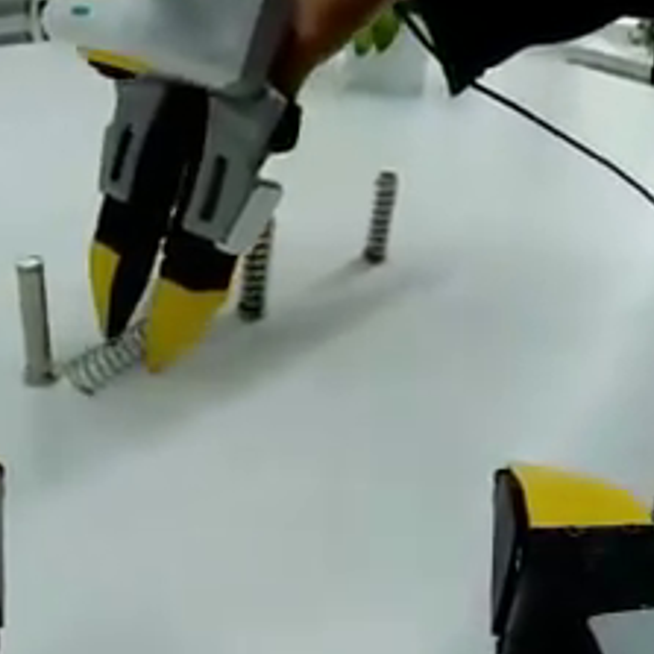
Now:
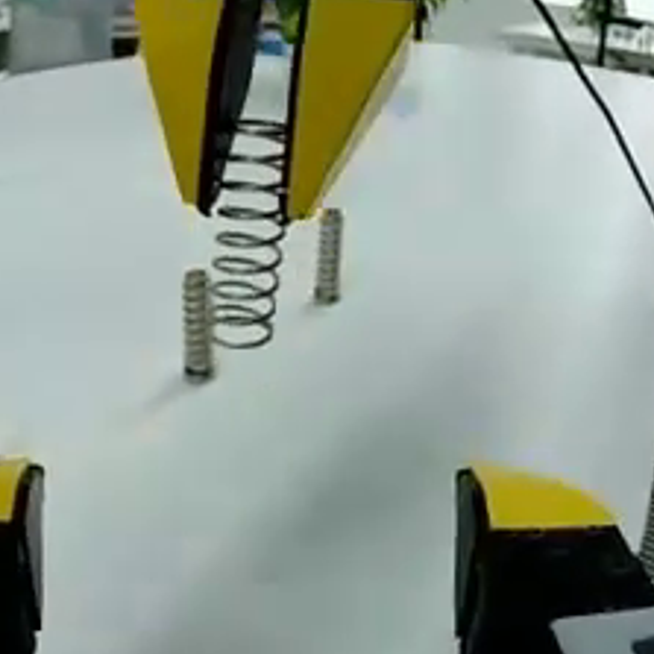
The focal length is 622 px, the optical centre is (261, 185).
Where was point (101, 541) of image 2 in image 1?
[143, 454]
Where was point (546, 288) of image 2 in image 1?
[582, 277]
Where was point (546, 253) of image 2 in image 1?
[585, 247]
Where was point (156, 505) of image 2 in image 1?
[200, 427]
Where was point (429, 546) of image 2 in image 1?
[455, 490]
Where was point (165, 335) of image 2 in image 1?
hidden
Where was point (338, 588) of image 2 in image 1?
[367, 517]
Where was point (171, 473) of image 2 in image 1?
[216, 400]
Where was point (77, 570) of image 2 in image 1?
[118, 479]
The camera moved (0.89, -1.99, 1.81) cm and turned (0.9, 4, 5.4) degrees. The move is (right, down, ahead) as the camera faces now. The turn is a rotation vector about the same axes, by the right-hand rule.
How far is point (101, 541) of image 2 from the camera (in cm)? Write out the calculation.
Same point in image 1: (143, 454)
Lens distortion: too large to triangulate
Depth ≈ 19.7 cm
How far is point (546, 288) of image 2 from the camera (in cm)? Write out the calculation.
Same point in image 1: (582, 277)
Lens distortion: too large to triangulate
Depth ≈ 39.1 cm
